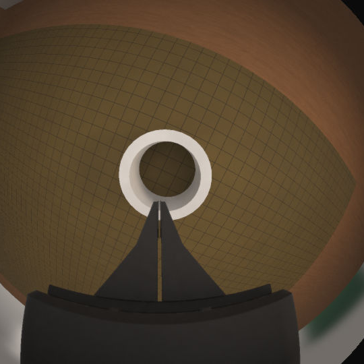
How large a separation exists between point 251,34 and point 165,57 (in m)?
1.101

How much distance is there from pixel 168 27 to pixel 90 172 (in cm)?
106.3

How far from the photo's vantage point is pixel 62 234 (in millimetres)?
234

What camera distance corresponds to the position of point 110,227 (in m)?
0.231

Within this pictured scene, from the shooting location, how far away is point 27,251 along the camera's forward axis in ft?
0.819

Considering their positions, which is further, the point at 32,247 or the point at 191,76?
the point at 32,247

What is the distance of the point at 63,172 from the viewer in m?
0.205

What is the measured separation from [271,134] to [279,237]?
0.598 feet

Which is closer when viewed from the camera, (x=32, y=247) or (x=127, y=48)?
(x=127, y=48)

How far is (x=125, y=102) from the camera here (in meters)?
0.186

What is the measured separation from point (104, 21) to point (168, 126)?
4.052 feet

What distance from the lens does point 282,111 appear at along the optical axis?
0.196 metres

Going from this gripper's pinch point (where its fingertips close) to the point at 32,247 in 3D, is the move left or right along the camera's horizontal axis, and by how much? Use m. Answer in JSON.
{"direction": "left", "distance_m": 0.348}

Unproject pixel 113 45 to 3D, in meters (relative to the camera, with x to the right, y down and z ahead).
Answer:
(-0.095, -0.206, 0.161)

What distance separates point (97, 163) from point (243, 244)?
0.268 meters

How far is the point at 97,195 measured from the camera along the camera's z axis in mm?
217

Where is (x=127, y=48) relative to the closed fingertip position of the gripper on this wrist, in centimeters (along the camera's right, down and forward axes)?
(-5.6, -21.2, 6.0)

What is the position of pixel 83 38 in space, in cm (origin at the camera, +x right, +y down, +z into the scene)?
(-15.1, -24.3, 15.0)

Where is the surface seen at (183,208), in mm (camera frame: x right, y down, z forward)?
(1, 29, 174)

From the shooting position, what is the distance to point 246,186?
0.727 ft

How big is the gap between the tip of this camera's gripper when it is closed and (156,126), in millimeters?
129

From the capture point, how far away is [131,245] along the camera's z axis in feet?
0.787

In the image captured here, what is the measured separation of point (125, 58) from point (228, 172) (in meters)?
0.220
